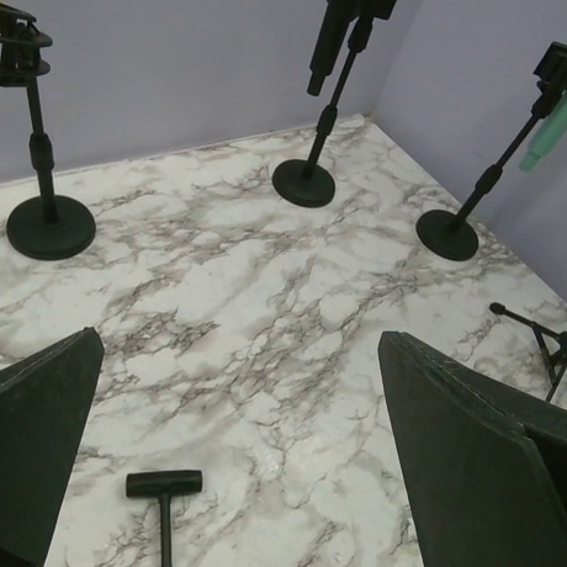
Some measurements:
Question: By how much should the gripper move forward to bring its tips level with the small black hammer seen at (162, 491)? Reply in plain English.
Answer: 6.1 cm along the approach axis.

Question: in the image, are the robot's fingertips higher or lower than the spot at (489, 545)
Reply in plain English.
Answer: In the image, the robot's fingertips appear higher than the spot at (489, 545).

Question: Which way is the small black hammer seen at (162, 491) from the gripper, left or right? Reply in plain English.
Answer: Left.

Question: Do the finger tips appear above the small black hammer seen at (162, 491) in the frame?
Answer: Yes.

